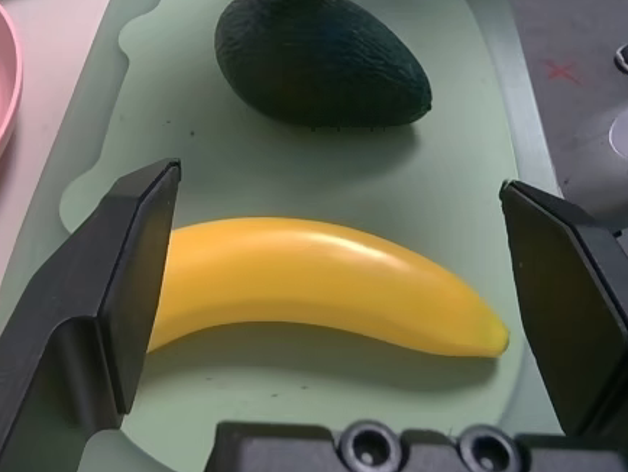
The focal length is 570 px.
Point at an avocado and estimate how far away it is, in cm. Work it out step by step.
Pixel: (304, 55)
Edge pixels: (216, 54), (411, 54)
Size in the image = 411 − 216 = 195 px
Physical size ≈ 8.0 cm
Distance = focal length × physical size ÷ size in the image = 570 × 8.0 ÷ 195 = 23.4 cm
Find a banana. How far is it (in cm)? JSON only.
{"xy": [238, 270], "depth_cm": 17.3}
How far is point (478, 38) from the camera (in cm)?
29.1
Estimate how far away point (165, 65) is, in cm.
27.6
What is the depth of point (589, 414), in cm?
8.6
